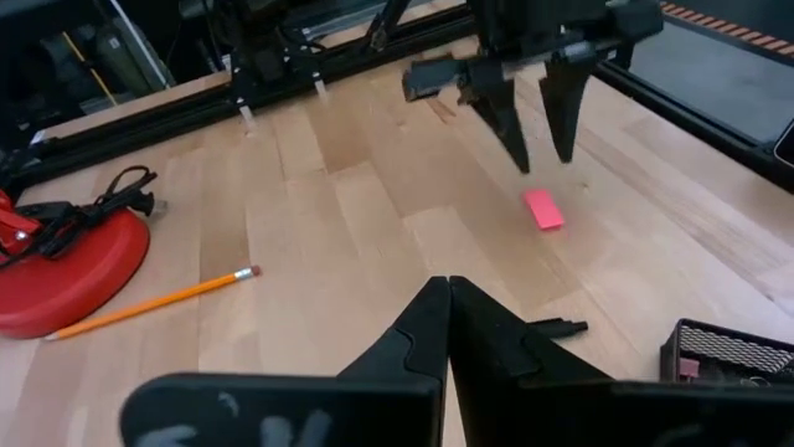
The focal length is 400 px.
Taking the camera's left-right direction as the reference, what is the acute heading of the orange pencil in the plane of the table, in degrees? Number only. 14
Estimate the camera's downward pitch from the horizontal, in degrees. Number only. 45
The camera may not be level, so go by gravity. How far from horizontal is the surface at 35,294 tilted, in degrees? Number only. 6
